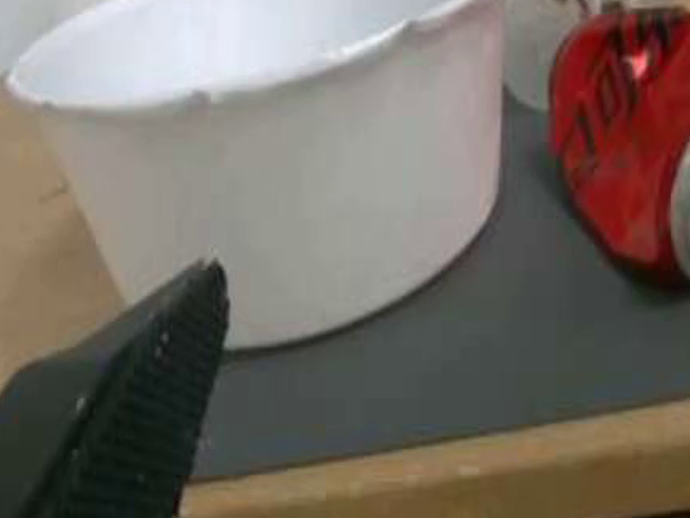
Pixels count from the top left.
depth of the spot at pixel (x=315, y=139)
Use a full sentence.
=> The estimated depth of the spot at pixel (x=315, y=139) from the camera is 0.30 meters.
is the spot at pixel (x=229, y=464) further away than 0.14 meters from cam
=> yes
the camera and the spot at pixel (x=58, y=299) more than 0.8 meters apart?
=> no
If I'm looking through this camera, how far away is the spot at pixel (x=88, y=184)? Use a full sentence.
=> The spot at pixel (x=88, y=184) appears at a camera distance of 0.33 meters.
